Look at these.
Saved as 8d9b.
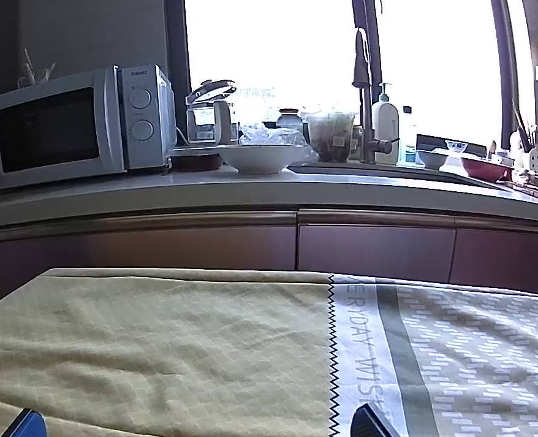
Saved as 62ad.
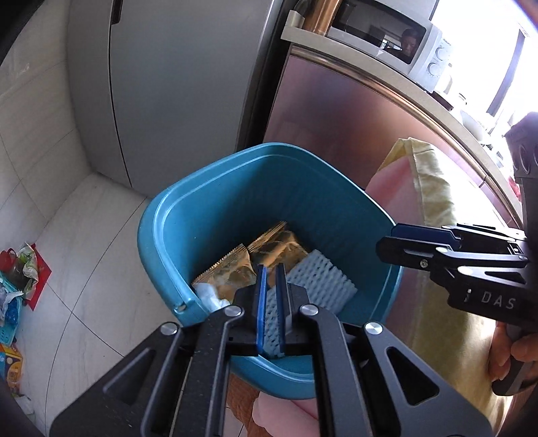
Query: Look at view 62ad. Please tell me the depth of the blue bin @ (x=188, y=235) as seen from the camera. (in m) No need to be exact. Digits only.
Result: 0.20
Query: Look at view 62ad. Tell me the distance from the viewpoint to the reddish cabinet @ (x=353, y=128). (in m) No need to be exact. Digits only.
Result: 0.49
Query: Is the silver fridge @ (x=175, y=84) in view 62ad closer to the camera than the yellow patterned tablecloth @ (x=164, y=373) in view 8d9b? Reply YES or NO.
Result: NO.
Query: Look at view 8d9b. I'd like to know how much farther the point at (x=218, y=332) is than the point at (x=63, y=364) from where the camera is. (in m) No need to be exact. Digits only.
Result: 0.07
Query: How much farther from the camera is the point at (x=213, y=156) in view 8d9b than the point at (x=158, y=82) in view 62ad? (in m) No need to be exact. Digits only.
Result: 0.46
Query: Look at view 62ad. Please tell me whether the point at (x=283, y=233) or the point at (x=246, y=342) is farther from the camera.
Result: point at (x=283, y=233)
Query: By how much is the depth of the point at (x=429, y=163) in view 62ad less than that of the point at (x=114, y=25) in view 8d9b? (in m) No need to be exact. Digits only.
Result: 0.81
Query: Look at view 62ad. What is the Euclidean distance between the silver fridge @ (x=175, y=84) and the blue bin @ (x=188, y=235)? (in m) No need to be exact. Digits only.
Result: 0.46
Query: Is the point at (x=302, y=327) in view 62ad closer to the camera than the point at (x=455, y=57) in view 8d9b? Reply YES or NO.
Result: YES.
